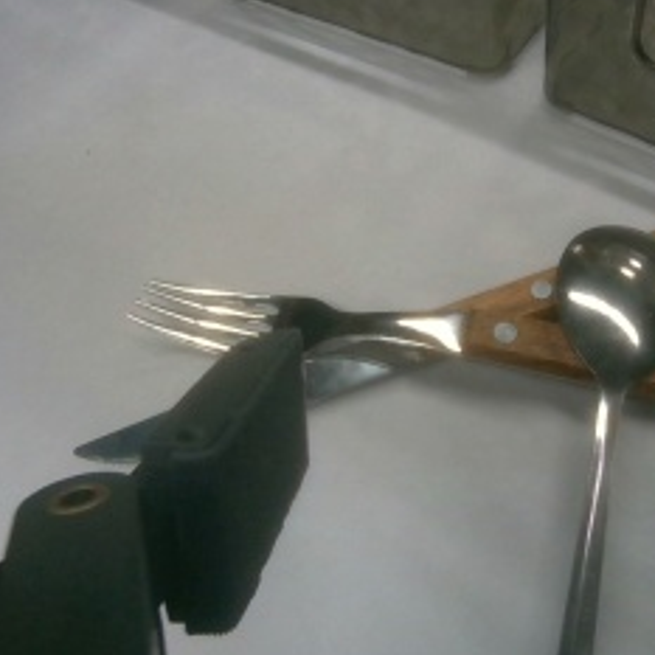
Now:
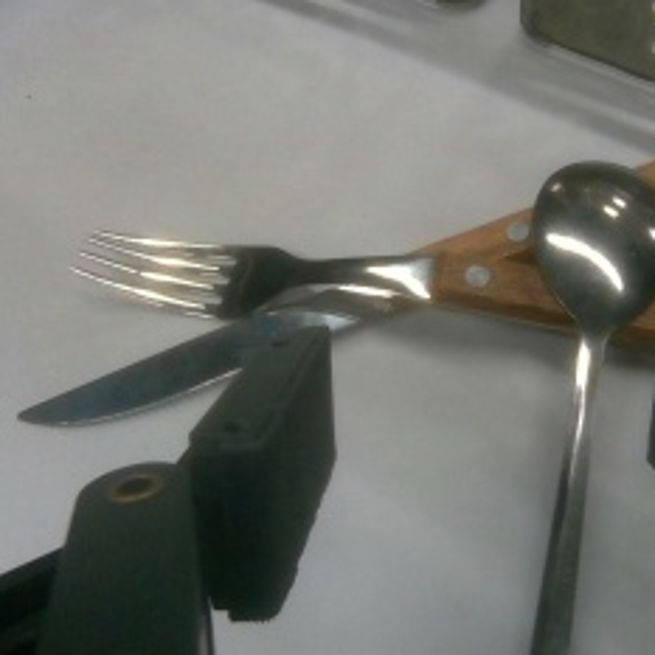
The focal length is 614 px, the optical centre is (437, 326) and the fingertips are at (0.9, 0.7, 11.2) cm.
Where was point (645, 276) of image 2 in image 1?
out of view
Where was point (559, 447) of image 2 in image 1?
[580, 491]
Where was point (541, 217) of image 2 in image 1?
[563, 277]
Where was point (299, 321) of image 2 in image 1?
[337, 369]
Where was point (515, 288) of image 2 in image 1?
[540, 344]
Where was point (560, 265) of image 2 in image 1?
[582, 322]
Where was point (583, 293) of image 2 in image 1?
[602, 350]
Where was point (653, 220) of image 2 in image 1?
out of view
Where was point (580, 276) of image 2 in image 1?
[600, 333]
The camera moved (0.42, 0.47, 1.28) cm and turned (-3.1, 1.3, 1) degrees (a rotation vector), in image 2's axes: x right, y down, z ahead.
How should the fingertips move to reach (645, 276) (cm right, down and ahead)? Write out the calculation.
In image 1: out of view, so can't triangulate
Depth ≈ 14.4 cm
Right of the camera = (x - centre x) · depth / focal length = (645 - 437) · 14.4 / 614 = 4.9 cm
Down from the camera = (y - centre y) · depth / focal length = (276 - 326) · 14.4 / 614 = -1.2 cm
From the fingertips = (right, down, depth) - fingertips = (4.9, -1.2, 14.4) - (0.9, 0.7, 11.2) = (4.0, -1.9, 3.2) cm
Would the fingertips close on that exact spot? no
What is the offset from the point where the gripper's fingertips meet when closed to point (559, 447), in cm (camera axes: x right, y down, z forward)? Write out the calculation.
In image 1: (580, 491)
Lens distortion: small
Without the rotation = (580, 491) rotated by (3.1, -1.3, -1) degrees = (566, 453)
Shift in x = 566 - 559 = 7 px, too small to triangulate
Depth ≈ 14.7 cm
Right of the camera = (x - centre x) · depth / focal length = (559 - 437) · 14.7 / 614 = 2.9 cm
Down from the camera = (y - centre y) · depth / focal length = (447 - 326) · 14.7 / 614 = 2.9 cm
From the fingertips = (right, down, depth) - fingertips = (2.9, 2.9, 14.7) - (0.9, 0.7, 11.2) = (2.0, 2.2, 3.5) cm
Would the fingertips close on that exact spot? no
